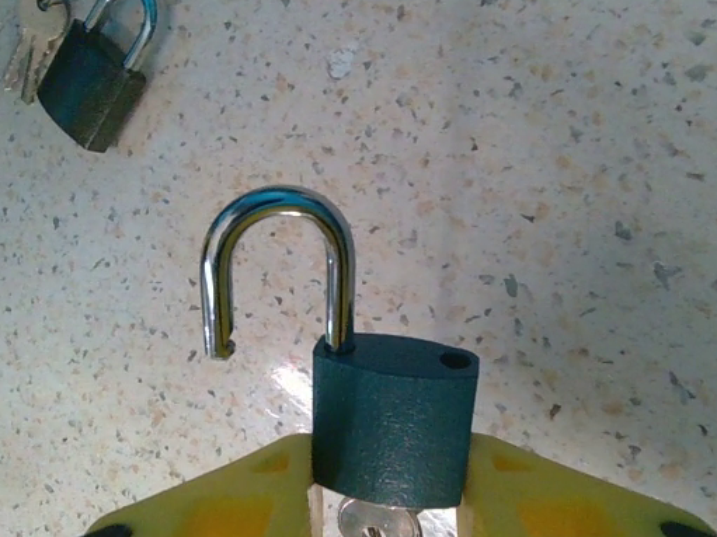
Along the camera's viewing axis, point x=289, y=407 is 15.2 centimetres out.
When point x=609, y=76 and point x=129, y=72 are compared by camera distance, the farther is point x=129, y=72.
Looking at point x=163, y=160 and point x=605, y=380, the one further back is point x=163, y=160.
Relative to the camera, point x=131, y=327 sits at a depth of 17.8 centimetres.
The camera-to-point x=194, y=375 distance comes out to 16.7 centimetres.
